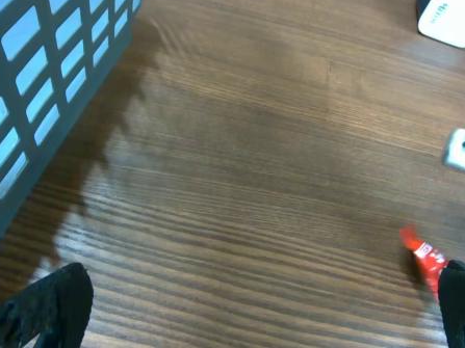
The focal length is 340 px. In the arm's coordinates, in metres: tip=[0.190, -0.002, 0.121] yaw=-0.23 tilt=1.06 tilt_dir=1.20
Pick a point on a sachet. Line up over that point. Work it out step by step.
Sachet: pixel (422, 257)
Where the gripper would land: (211, 337)
Gap right in the picture ≈ 0.155 m
Gap up in the picture ≈ 0.059 m
Picture right, in the arm's axes = (cos(yaw), sin(yaw)) = (cos(-0.23), sin(-0.23)) = (0.974, -0.228)
Picture up, in the arm's axes = (-sin(yaw), cos(yaw)) = (0.228, 0.974)
Move = gap right * picture right + gap up * picture up = 0.155 * (0.974, -0.228) + 0.059 * (0.228, 0.974) = (0.164, 0.022) m
Goal = tip + move = (0.190, -0.002) + (0.164, 0.022) = (0.354, 0.020) m
Distance to move = sqrt(0.164^2 + 0.022^2) = 0.165 m
Lined up before the move (within 0.02 m)? 0.165 >= 0.02, so no
